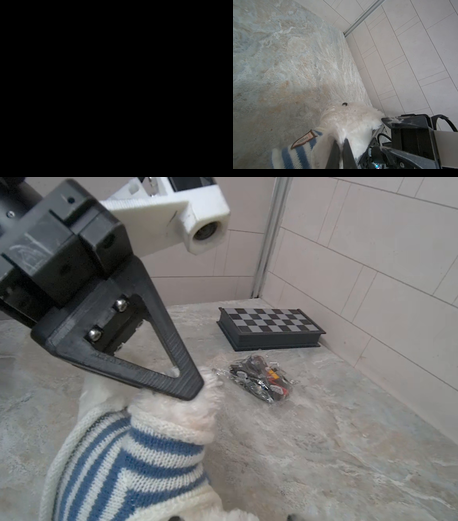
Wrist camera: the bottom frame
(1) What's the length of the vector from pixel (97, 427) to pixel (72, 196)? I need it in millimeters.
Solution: 117mm.
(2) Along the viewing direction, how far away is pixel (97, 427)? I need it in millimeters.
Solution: 165mm.
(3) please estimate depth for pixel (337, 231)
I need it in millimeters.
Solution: 682mm.
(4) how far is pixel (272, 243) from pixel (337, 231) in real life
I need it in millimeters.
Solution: 214mm.
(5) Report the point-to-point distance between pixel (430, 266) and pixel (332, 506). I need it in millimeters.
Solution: 468mm.
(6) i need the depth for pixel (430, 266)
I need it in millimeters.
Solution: 533mm.
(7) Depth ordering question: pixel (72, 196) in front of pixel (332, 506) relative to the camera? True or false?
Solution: True.
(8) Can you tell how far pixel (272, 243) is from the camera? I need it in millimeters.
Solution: 848mm.
